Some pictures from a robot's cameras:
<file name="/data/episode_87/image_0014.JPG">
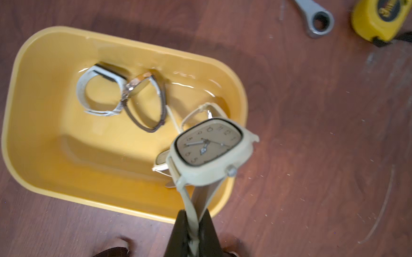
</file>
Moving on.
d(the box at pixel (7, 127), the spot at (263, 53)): 12.2 inches
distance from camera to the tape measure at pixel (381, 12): 8.5 inches
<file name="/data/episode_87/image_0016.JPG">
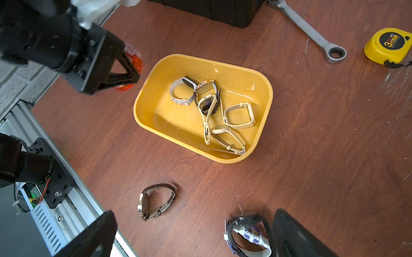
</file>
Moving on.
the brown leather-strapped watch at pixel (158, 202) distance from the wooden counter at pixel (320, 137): 12.5 inches
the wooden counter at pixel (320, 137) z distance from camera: 11.6 inches
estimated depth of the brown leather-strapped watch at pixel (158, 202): 12.0 inches
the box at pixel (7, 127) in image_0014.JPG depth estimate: 5.8 inches
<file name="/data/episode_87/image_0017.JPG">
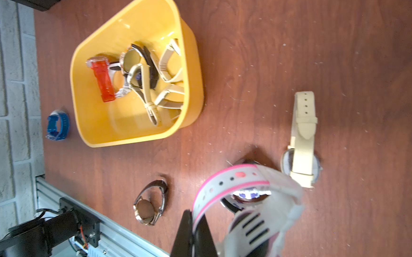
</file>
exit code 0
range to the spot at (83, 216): 15.2 inches
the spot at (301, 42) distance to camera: 7.0 inches
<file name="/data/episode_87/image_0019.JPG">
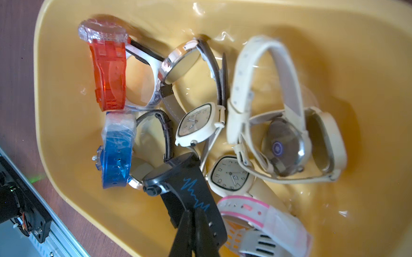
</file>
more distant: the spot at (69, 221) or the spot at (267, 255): the spot at (69, 221)
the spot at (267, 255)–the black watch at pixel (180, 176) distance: 2.7 inches
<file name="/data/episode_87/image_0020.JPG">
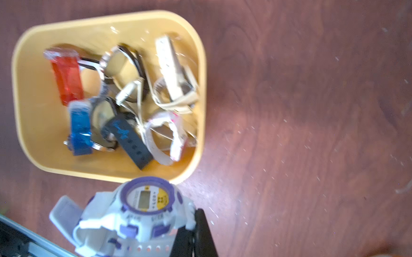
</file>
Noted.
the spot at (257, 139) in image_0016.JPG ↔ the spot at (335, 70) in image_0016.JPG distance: 9.0 inches
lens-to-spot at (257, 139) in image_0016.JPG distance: 9.7 inches
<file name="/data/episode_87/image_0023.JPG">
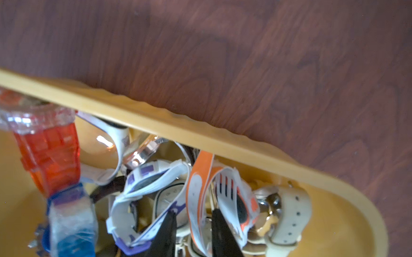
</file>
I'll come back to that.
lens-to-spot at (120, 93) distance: 4.6 inches
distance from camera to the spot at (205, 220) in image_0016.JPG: 11.1 inches
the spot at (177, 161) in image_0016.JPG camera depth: 12.7 inches
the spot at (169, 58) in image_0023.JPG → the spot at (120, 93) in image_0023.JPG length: 1.8 inches
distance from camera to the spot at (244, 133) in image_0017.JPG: 8.2 inches
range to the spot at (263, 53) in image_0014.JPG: 9.2 inches
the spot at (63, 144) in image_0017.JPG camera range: 16.7 inches
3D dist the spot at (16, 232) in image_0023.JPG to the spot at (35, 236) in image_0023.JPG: 0.6 inches
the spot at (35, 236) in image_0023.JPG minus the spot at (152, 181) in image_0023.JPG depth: 1.1 inches
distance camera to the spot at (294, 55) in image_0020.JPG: 7.6 inches
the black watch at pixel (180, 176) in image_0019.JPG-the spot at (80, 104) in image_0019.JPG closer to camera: the black watch at pixel (180, 176) in image_0019.JPG
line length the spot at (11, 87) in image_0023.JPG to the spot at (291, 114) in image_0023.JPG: 6.2 inches
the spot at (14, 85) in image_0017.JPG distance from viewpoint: 19.1 inches
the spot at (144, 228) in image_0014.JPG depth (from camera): 8.8 inches
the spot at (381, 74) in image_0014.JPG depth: 9.8 inches
